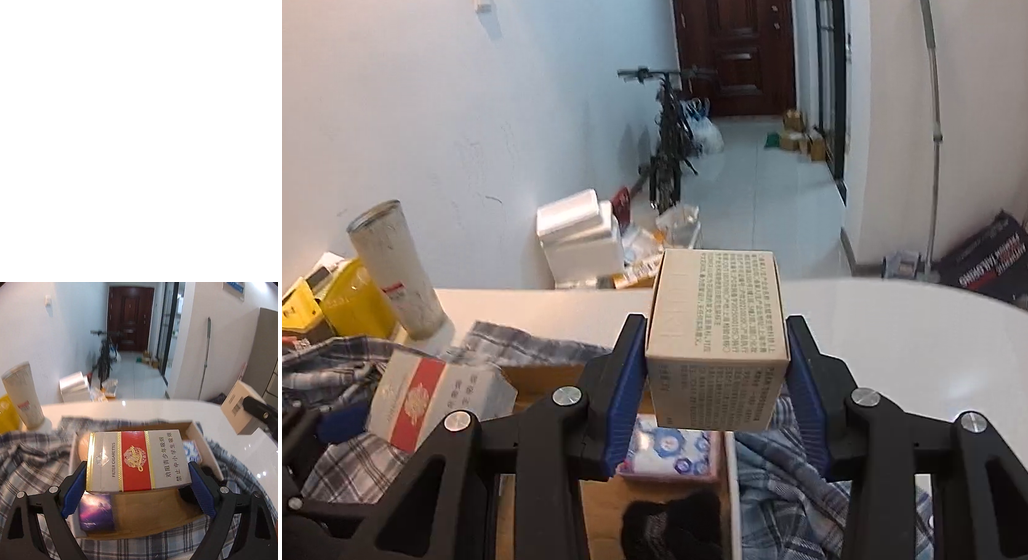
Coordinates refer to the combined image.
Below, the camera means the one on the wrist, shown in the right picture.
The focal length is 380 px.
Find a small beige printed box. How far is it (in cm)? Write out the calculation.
Position in the image: (716, 340)
Edge pixels: (646, 338), (787, 342)
Apparent span = sqrt((787 - 646)^2 + (342 - 338)^2) = 141 px
Actual span: about 4.1 cm
Depth = focal length * actual span / apparent span = 380 * 4.1 / 141 = 11.0 cm
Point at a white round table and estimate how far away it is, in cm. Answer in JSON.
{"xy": [989, 370], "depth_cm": 26.9}
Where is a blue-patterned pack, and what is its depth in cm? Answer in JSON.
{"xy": [673, 450], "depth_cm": 22.1}
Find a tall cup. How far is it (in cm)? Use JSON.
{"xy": [399, 269], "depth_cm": 32.7}
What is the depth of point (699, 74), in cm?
177.7
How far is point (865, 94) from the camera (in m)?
1.226
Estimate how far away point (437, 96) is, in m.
0.818
